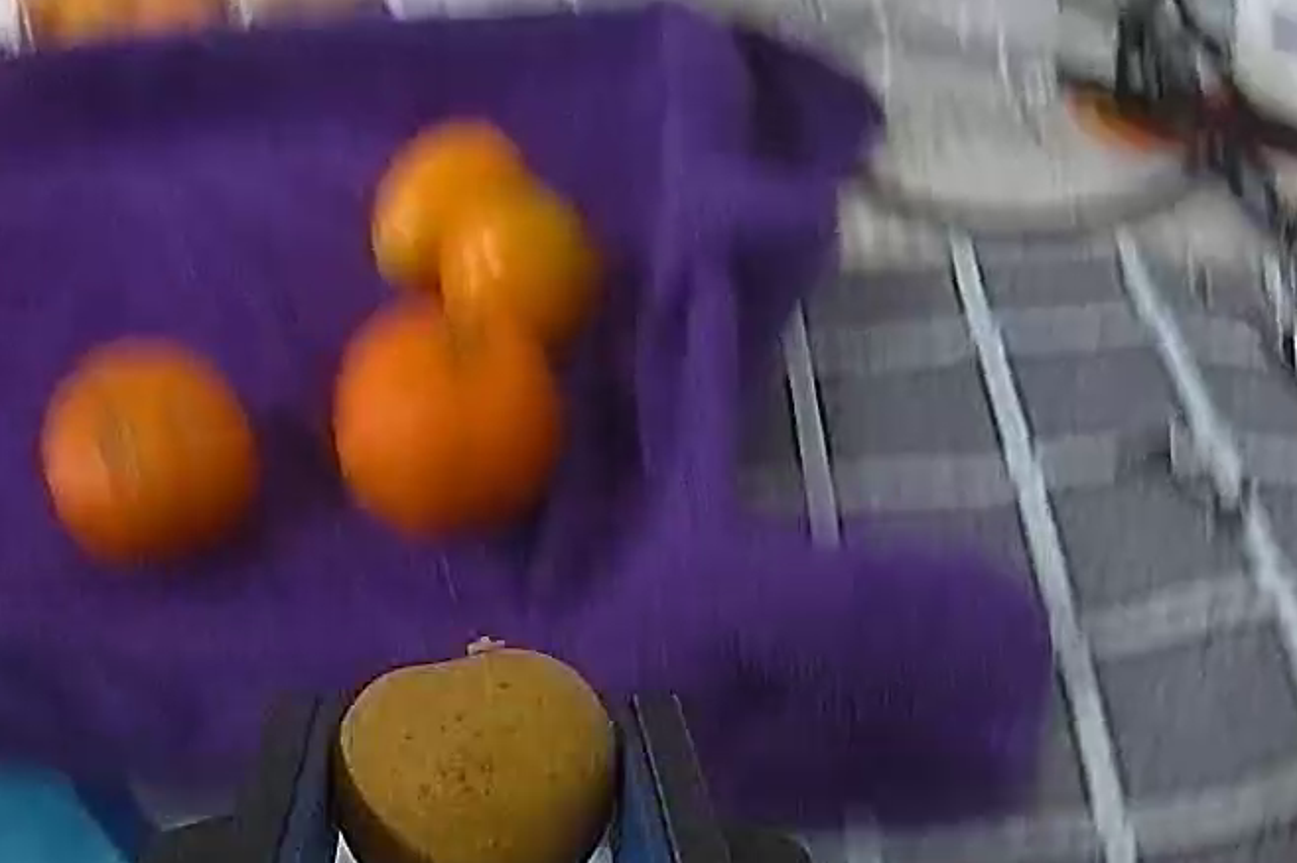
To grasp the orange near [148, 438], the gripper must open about 4 cm.
